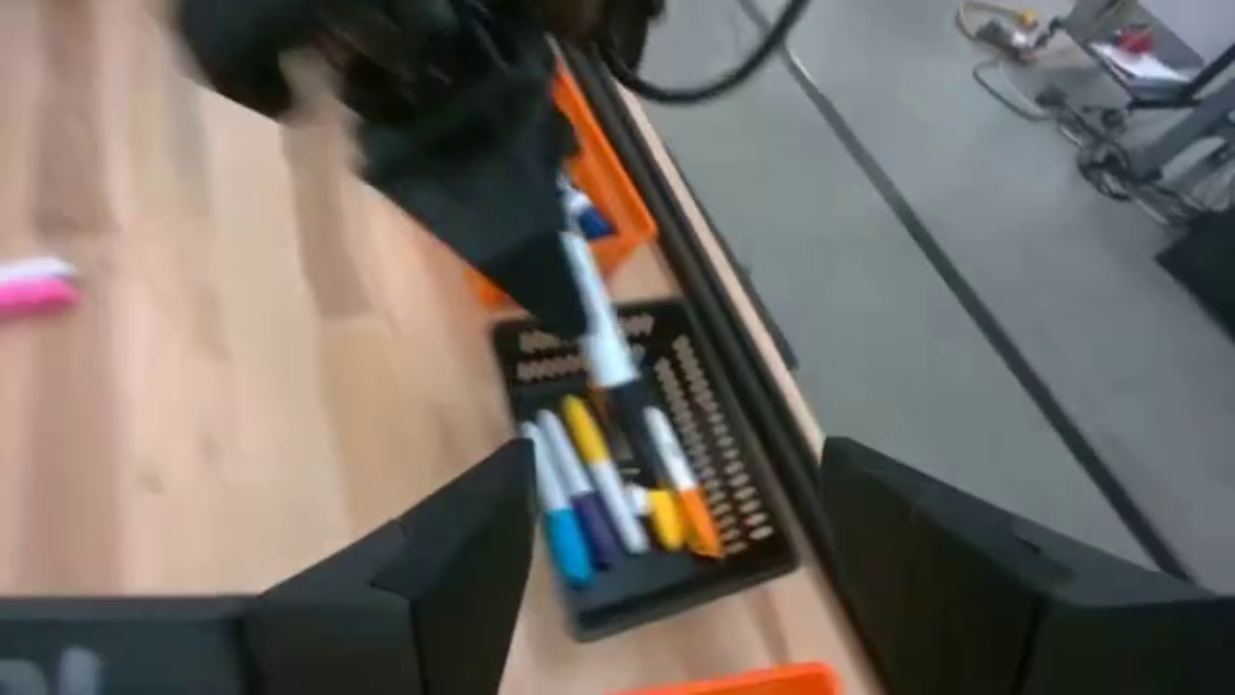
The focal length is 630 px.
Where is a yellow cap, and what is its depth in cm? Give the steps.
Pixel: (585, 431)
Opposite edges: (567, 396), (599, 460)
Size in the image = √((599 − 567)² + (460 − 396)²) = 72 px
Real size ≈ 4.0 cm
Depth = focal length × real size ÷ size in the image = 630 × 4.0 ÷ 72 = 35.0 cm
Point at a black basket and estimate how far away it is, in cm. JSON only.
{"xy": [658, 582], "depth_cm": 31.6}
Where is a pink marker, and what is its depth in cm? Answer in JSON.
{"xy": [35, 296], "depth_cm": 31.5}
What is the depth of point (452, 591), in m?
0.067
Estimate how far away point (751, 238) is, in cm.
170.9
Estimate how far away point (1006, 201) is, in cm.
209.4
